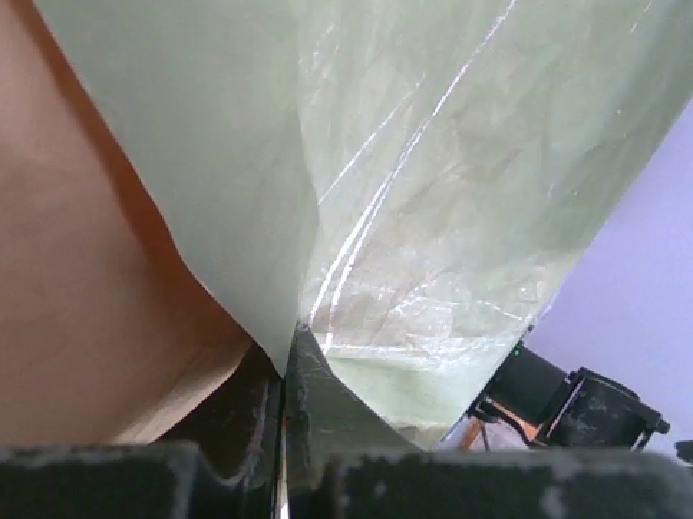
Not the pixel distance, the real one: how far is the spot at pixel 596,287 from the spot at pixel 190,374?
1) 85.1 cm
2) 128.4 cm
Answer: 1
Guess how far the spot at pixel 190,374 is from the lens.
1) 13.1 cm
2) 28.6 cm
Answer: 1
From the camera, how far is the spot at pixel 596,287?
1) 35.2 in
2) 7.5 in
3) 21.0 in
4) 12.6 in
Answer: 1
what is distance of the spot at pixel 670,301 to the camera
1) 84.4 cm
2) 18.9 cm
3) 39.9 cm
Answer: 1
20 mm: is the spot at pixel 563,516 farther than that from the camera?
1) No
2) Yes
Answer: 2
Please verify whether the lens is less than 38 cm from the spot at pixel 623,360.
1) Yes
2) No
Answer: 2
